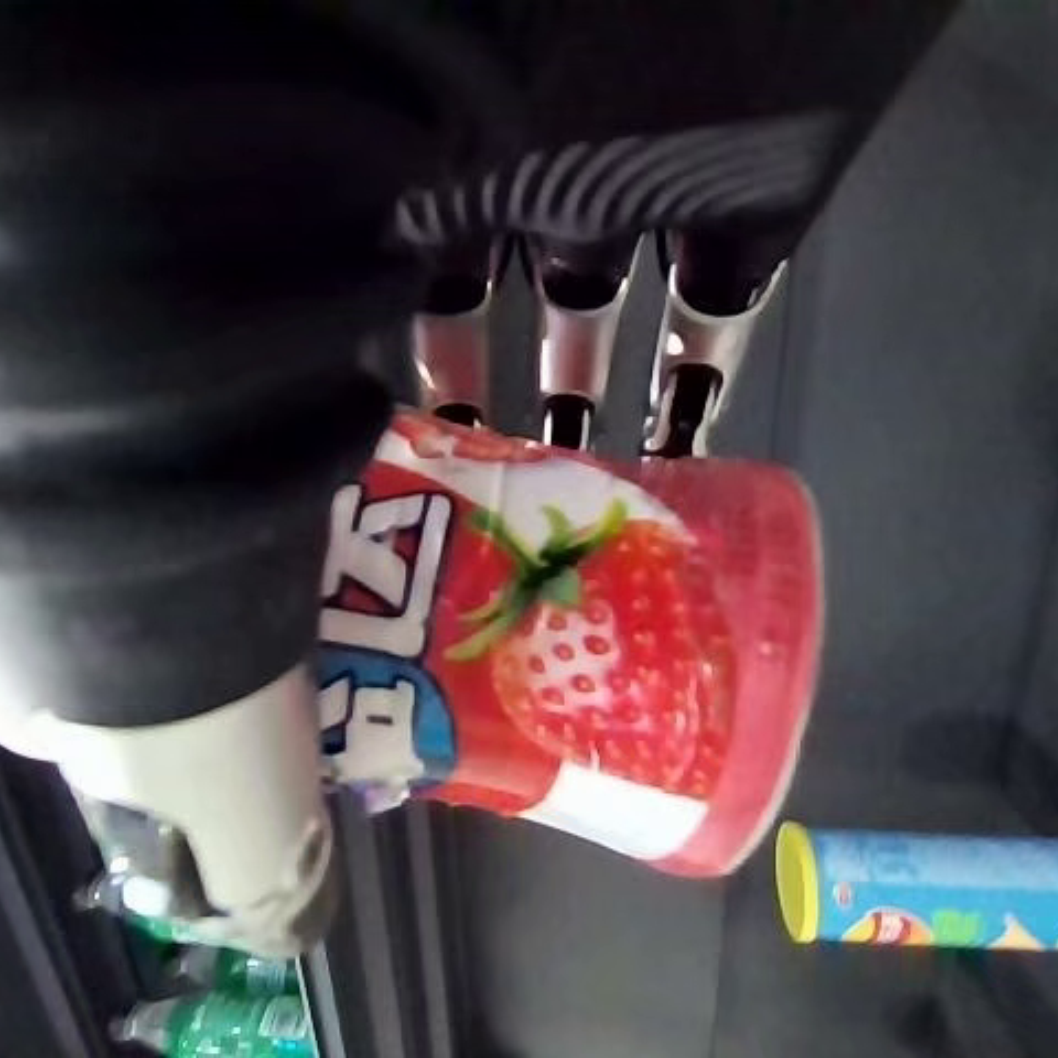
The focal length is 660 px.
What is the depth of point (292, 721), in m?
0.071
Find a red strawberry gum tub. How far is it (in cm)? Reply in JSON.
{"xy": [571, 640], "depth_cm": 9.3}
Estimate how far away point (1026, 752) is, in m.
0.551
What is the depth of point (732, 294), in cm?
11.9
